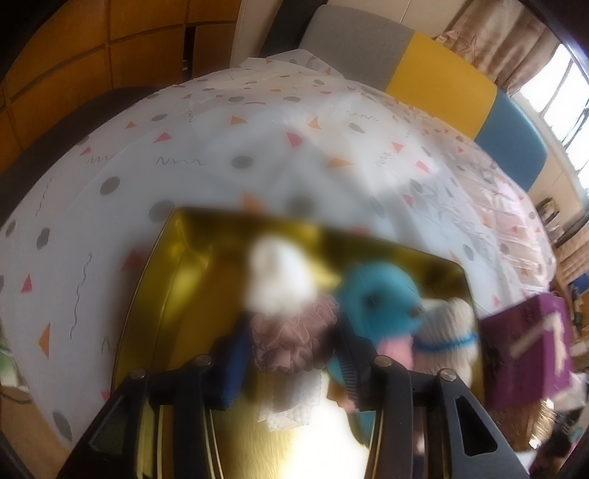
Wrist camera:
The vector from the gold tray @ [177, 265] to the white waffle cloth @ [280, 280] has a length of 11.3 centimeters.
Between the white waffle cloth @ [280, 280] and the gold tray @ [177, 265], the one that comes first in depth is the white waffle cloth.
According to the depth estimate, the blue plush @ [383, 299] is 13.2 centimeters from the camera.
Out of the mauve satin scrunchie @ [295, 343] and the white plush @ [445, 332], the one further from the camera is the white plush.
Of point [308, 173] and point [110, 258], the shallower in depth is point [110, 258].
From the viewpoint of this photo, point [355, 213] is 24.6 centimeters away.
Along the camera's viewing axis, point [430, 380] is 6.2 centimeters out.
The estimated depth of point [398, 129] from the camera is 37.6 centimeters.
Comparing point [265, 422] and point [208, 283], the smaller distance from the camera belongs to point [265, 422].
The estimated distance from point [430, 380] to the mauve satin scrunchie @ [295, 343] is 6.1 centimeters.
